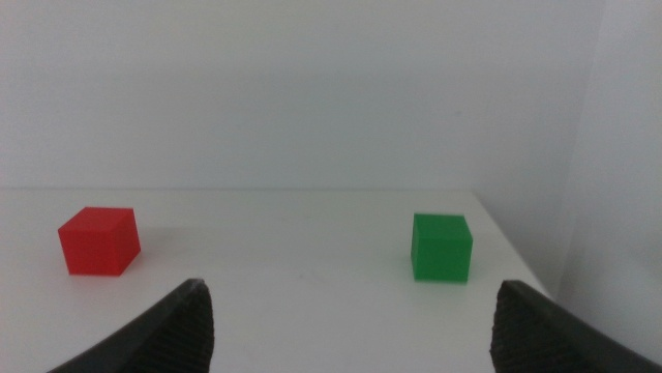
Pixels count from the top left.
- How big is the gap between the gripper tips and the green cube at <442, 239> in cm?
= 32.7
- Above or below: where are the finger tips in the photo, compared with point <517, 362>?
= Above.
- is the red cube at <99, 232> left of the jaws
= Yep.
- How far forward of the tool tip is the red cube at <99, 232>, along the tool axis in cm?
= 29.5
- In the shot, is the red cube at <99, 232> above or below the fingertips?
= Above.
